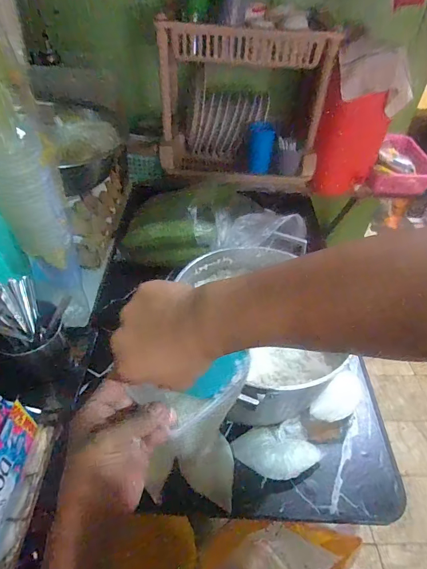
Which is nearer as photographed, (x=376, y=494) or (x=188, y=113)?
(x=376, y=494)

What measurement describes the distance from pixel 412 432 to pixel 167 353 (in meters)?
1.365

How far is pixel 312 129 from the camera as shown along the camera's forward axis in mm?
1009

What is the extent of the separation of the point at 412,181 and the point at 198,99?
0.696 m

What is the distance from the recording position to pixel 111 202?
88.2 centimetres

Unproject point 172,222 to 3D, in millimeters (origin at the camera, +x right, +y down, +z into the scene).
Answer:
(-103, -155, 895)

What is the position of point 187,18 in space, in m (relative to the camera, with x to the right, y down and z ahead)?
(-0.067, -0.688, 0.928)

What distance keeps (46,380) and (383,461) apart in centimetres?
57.8

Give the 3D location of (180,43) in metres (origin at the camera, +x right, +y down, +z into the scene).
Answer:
(-0.082, -0.593, 0.885)

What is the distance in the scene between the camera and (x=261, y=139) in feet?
3.342

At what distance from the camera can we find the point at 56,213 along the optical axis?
1.517 feet

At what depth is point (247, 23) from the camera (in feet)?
2.896

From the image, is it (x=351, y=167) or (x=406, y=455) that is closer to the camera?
(x=351, y=167)

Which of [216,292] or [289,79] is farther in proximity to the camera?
[289,79]

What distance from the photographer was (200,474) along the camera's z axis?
1.775 ft

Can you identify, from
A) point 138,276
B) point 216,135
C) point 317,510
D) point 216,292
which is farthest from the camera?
point 216,135

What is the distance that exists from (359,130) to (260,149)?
0.872 feet

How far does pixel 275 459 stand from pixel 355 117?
2.775 feet

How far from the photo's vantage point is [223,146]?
110.7 cm

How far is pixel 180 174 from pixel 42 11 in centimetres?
50.4

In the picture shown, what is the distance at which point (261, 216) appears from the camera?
0.906 m

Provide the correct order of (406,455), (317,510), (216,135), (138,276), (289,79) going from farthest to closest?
(406,455) > (216,135) > (289,79) > (138,276) > (317,510)

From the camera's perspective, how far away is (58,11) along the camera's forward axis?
86.5 centimetres
